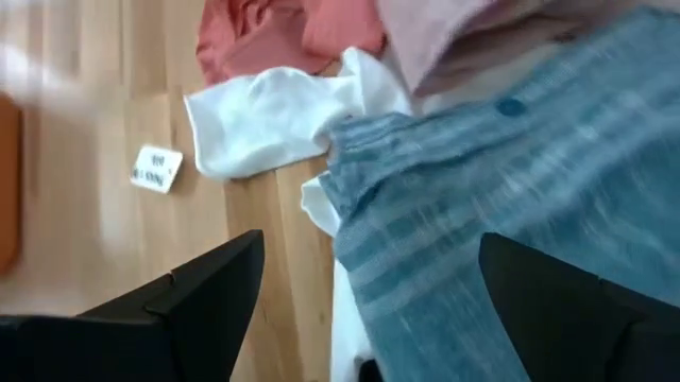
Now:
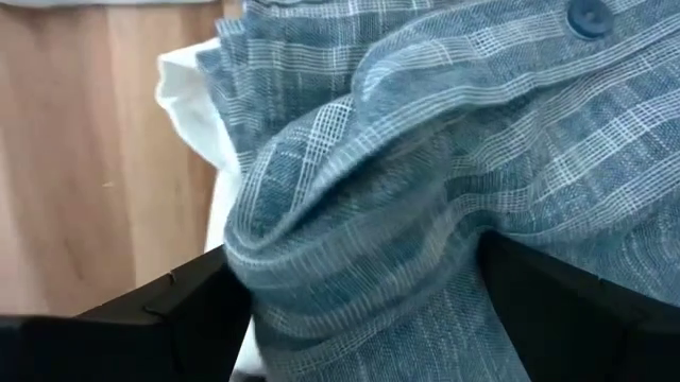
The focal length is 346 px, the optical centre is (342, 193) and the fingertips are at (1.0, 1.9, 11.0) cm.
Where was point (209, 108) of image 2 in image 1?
[328, 206]
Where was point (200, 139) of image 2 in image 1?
[324, 224]
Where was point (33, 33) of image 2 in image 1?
[244, 189]
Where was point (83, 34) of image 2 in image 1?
[265, 185]
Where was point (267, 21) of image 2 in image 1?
[348, 155]
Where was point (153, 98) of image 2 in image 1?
[299, 207]
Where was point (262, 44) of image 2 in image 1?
[347, 164]
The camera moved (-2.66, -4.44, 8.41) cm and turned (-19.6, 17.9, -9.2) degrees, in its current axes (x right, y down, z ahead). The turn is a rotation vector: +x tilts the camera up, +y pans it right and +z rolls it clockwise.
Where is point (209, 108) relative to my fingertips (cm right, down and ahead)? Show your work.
Match in image 1: (328, 206)
Lens distortion: small
Corrected for the turn = (328, 206) rotated by (19.6, -17.9, 9.2) degrees = (218, 68)
Parallax in y = 68 - 108 = -40 px
Pixels from centre = 68 - 193 = -125 px
Depth = (focal length * move down - pixels from centre * move ahead) / parallax = (346 * (-4.44) - (-125) * 8.41) / (-40) = (-1536.24 - (-1051.25)) / (-40) = -484.99 / (-40) = 12.1 cm
Right of the camera = (x - centre x) * depth / focal length = (209 - 342) * 12.1 / 346 = -4.7 cm
Down from the camera = (y - centre y) * depth / focal length = (108 - 193) * 12.1 / 346 = -3.0 cm
Offset = (right, down, depth) - fingertips = (-4.7, -3.0, 12.1) - (1.0, 1.9, 11.0) = (-5.7, -4.9, 1.1) cm
Between the fingers? no
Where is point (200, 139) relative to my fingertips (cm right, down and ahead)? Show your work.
Match in image 1: (324, 224)
Lens distortion: small
Corrected for the turn = (324, 224) rotated by (19.6, -17.9, 9.2) degrees = (212, 88)
Parallax in y = 88 - 139 = -51 px
Pixels from centre = 88 - 193 = -105 px
Depth = (focal length * move down - pixels from centre * move ahead) / parallax = (346 * (-4.44) - (-105) * 8.41) / (-51) = (-1536.24 - (-883.05)) / (-51) = -653.19 / (-51) = 12.8 cm
Right of the camera = (x - centre x) * depth / focal length = (200 - 342) * 12.8 / 346 = -5.3 cm
Down from the camera = (y - centre y) * depth / focal length = (139 - 193) * 12.8 / 346 = -2.0 cm
Offset = (right, down, depth) - fingertips = (-5.3, -2.0, 12.8) - (1.0, 1.9, 11.0) = (-6.3, -3.9, 1.8) cm
Between the fingers? no
